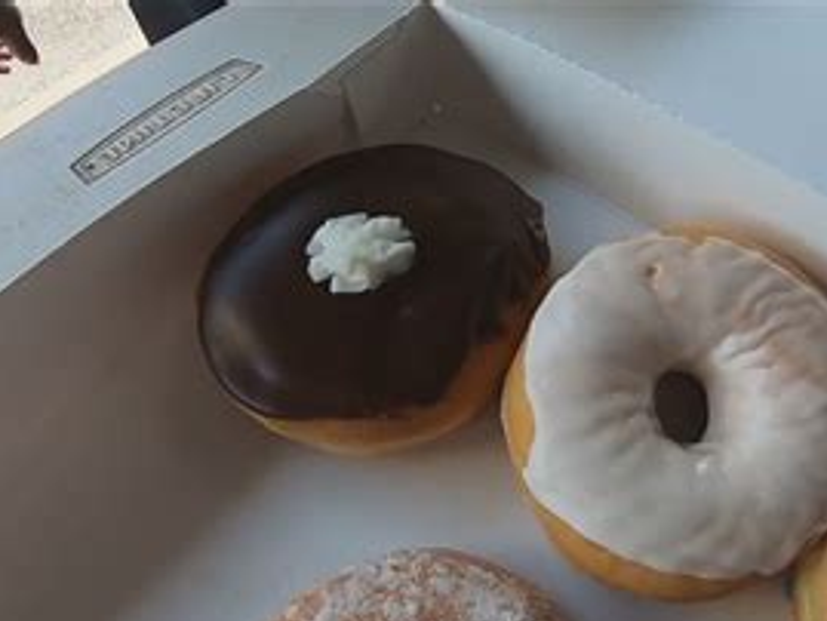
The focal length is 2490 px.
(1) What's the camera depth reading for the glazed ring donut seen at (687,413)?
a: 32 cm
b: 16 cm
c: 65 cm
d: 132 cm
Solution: c
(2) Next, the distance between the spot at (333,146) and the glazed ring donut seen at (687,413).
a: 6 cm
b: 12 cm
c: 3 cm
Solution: b
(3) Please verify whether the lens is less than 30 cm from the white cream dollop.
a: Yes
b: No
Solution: b
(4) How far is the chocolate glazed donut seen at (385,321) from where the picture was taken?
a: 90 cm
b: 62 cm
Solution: b
